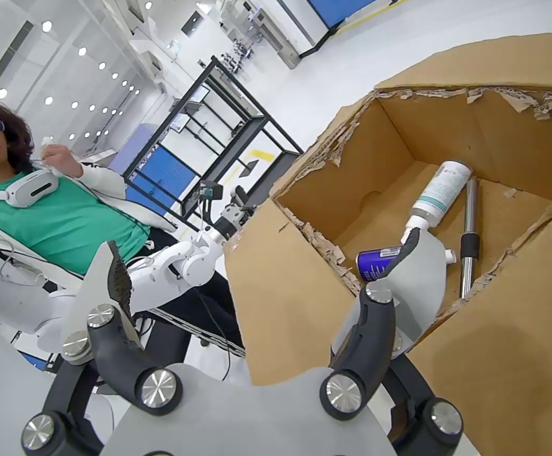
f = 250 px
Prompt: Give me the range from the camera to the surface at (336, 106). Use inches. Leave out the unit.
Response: 93.0

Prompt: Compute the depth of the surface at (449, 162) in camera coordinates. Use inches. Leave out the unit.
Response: 14.5

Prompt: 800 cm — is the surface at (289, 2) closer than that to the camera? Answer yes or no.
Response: yes

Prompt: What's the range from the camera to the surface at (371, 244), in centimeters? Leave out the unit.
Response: 44.1

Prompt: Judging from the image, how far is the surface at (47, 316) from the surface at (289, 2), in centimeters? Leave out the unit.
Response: 502.4

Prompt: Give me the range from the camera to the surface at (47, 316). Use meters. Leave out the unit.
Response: 0.471

